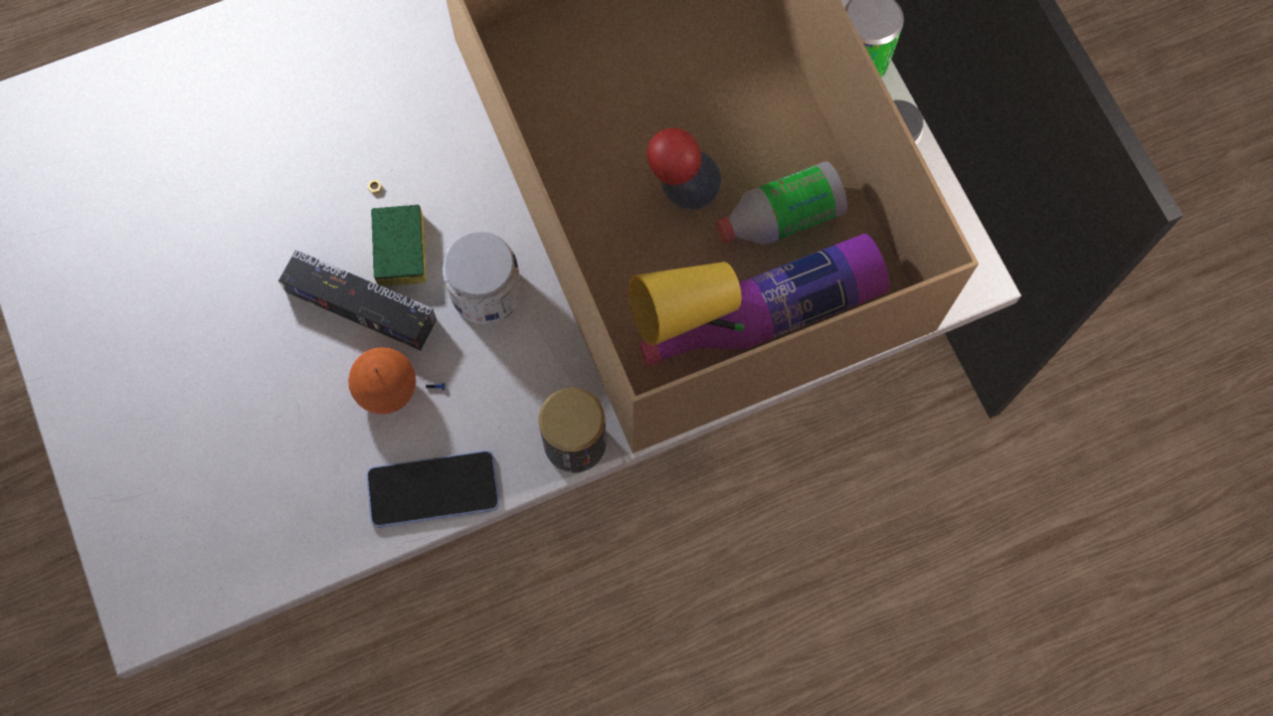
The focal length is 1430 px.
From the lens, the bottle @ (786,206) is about 171 cm away.
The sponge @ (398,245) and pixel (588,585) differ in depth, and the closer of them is the sponge @ (398,245).
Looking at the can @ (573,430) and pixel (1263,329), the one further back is pixel (1263,329).
